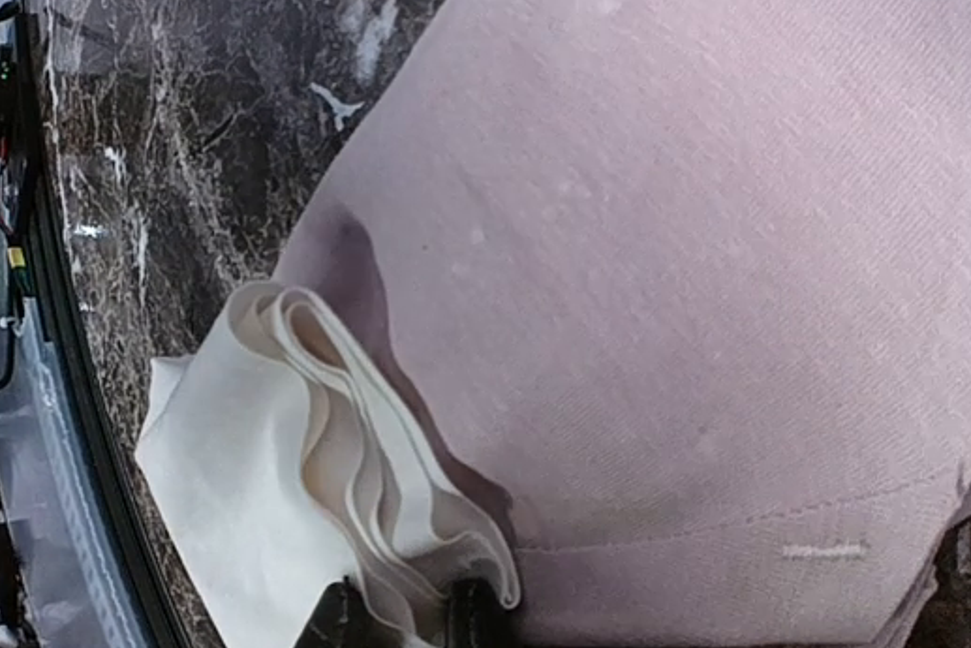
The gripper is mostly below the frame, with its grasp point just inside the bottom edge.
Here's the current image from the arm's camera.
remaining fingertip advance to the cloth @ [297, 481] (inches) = 0.4
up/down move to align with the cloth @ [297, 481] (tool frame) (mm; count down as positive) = -24
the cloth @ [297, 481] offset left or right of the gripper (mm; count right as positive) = -16
